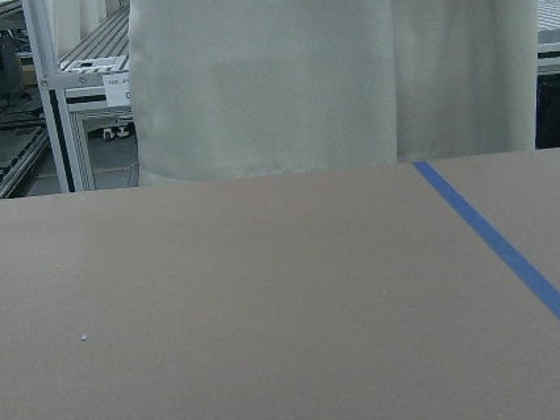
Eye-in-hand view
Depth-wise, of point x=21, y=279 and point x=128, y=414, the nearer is point x=128, y=414.
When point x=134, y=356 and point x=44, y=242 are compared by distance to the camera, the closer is point x=134, y=356.
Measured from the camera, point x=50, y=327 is 269 millimetres away.
